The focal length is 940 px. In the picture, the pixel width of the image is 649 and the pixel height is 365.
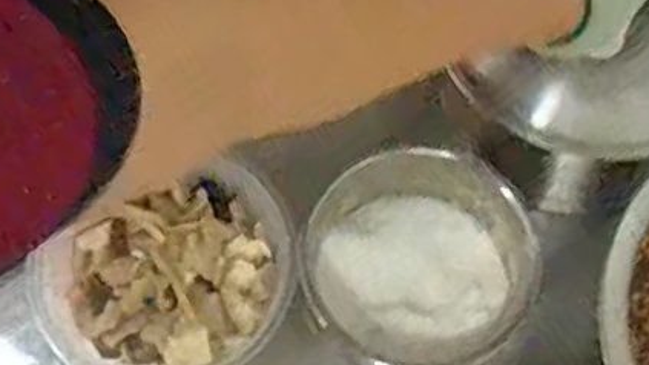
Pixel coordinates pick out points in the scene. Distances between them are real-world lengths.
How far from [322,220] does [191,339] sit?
121mm

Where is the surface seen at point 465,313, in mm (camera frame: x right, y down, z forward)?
(97, 90, 643)

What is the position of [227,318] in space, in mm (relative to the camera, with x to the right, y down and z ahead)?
(-64, 90, 620)

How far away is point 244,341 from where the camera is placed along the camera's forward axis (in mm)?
598

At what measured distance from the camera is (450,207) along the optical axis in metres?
0.683

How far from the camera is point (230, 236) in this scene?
642mm

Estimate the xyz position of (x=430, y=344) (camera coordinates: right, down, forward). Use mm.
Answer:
(72, 110, 634)

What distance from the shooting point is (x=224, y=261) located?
63.8 centimetres

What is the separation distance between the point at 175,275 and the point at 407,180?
7.00 inches

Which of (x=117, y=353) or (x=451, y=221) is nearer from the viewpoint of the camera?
(x=117, y=353)

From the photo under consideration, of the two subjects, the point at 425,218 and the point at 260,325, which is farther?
the point at 425,218

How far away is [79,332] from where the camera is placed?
2.027 feet

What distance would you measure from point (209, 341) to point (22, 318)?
17.2 cm

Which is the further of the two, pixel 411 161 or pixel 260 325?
pixel 411 161

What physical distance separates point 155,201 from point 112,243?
4.0 centimetres

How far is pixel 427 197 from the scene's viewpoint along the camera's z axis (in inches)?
26.80

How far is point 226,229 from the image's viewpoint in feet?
2.109

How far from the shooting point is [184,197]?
650 millimetres

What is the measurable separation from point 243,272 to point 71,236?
4.82 inches

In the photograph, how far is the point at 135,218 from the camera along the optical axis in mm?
635

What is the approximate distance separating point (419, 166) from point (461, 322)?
11.4 cm
